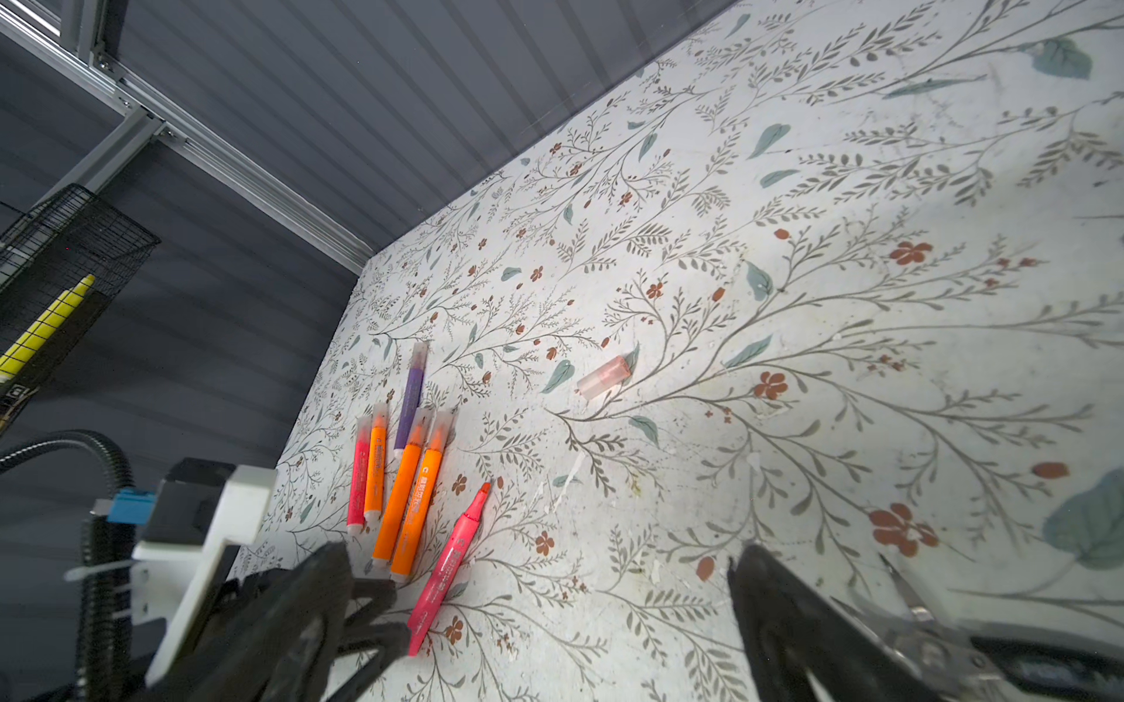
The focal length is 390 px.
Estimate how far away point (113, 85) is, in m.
0.582
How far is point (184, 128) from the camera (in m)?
0.640
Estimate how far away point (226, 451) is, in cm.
61.2
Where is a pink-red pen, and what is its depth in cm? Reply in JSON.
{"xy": [466, 527], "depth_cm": 28.9}
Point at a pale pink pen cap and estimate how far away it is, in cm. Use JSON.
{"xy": [614, 371], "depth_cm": 26.4}
